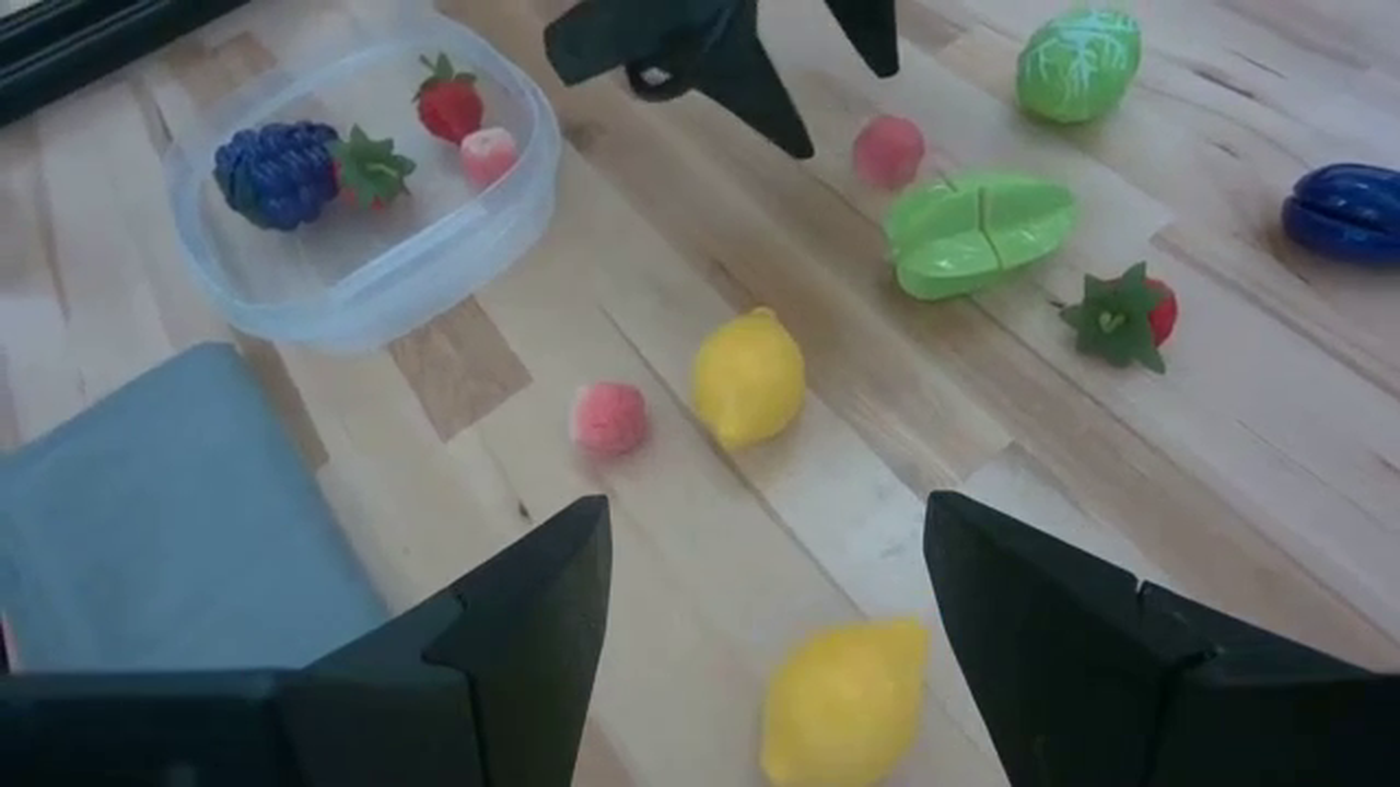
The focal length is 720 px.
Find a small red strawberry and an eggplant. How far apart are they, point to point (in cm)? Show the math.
Small red strawberry: pixel (372, 167), depth ≈ 33.8 cm
Eggplant: pixel (1344, 204), depth ≈ 26.7 cm
Difference across the image ≈ 40.1 cm
Depth difference = 33.8 − 26.7 = 7.1 cm
Distance = √(difference across the image² + depth difference²) = √(40.1² + 7.1²) = 40.7 cm
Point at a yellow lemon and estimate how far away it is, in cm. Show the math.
Position in the image: (843, 702)
Edges: (766, 702), (919, 702)
Size in the image = 919 − 766 = 153 px
Physical size ≈ 4.4 cm
Distance = focal length × physical size / size in the image = 720 × 4.4 / 153 = 20.7 cm
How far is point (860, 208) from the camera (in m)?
0.329
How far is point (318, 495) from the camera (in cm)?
28.9
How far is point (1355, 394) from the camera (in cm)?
25.7
